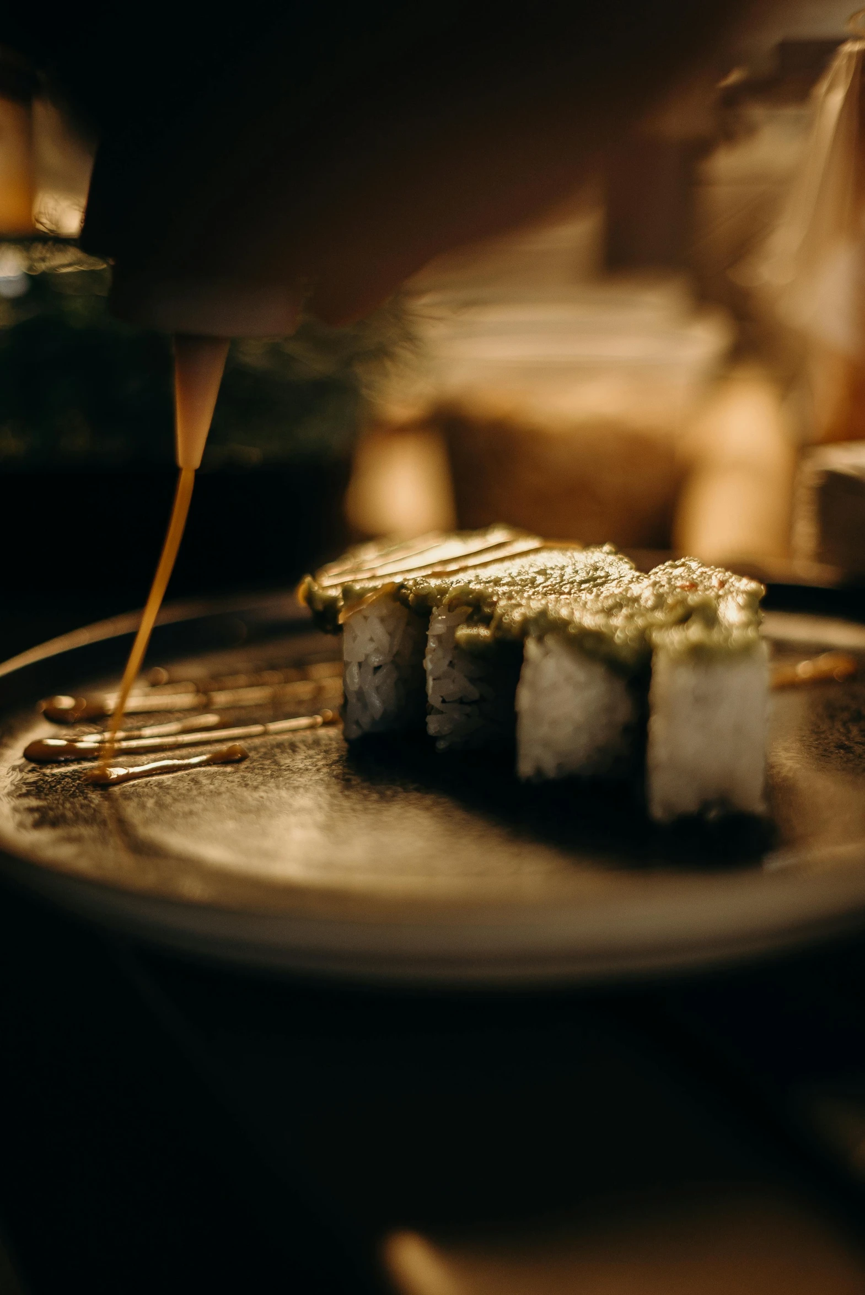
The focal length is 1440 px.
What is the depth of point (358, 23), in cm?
28.5
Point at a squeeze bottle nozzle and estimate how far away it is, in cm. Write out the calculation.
Pixel: (195, 392)
Edges: (187, 466), (202, 337)
Span in the image = √((202 - 187)² + (466 - 337)²) = 130 px
Real span ≈ 3.2 cm
Depth = focal length · real span / span in the image = 1440 · 3.2 / 130 = 35.4 cm
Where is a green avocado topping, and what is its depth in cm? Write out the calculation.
Pixel: (554, 597)
Edges: (310, 578), (756, 617)
Span in the image = √((756 - 310)² + (617 - 578)²) = 448 px
Real span ≈ 11.8 cm
Depth = focal length · real span / span in the image = 1440 · 11.8 / 448 = 37.9 cm
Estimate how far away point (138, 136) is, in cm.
30.0
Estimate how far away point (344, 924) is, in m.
0.27
